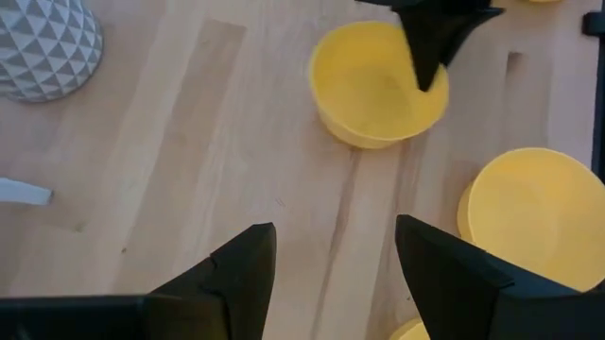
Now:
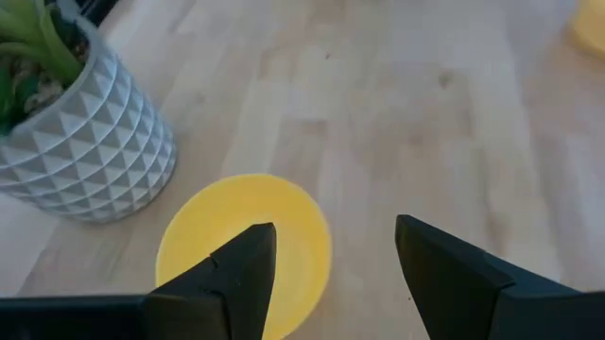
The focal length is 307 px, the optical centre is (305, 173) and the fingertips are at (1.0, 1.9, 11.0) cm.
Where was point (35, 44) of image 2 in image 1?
out of view
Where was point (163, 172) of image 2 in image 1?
[87, 61]
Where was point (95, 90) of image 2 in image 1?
out of view
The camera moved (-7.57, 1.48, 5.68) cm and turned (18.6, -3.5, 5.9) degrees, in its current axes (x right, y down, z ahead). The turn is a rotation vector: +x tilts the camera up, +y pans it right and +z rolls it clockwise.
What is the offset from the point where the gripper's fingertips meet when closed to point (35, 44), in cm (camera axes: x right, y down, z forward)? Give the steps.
Same point in image 1: out of view, so can't triangulate
Estimated depth ≈ 17.7 cm
Right of the camera = (x − centre x) × depth ÷ focal length = (35 − 305) × 17.7 ÷ 307 = -15.6 cm
Down from the camera = (y − centre y) × depth ÷ focal length = (44 − 173) × 17.7 ÷ 307 = -7.4 cm
Offset = (right, down, depth) − fingertips = (-15.6, -7.4, 17.7) − (1.0, 1.9, 11.0) = (-16.6, -9.3, 6.7) cm
Is that point where the fingertips would close? no
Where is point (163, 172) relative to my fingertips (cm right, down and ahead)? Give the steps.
Same point in image 1: (87, 61)
Lens distortion: small
Without the rotation = (87, 61) rotated by (-18.6, 3.5, -5.9) degrees = (119, 187)
Shift in x = 119 − 163 = -44 px
Pixels from centre = 119 − 305 = -186 px
Depth = (focal length × move right − pixels from centre × move ahead) ÷ shift = (307 × (-7.57) − (-186) × 5.68) ÷ (-44) = (-2323.99 − (-1056.48)) ÷ (-44) = -1267.51 ÷ (-44) = 28.8 cm
Right of the camera = (x − centre x) × depth ÷ focal length = (163 − 305) × 28.8 ÷ 307 = -13.3 cm
Down from the camera = (y − centre y) × depth ÷ focal length = (172 − 173) × 28.8 ÷ 307 = -0.1 cm
Offset = (right, down, depth) − fingertips = (-13.3, -0.1, 28.8) − (1.0, 1.9, 11.0) = (-14.3, -2.0, 17.8) cm
Is that point where the fingertips would close? no
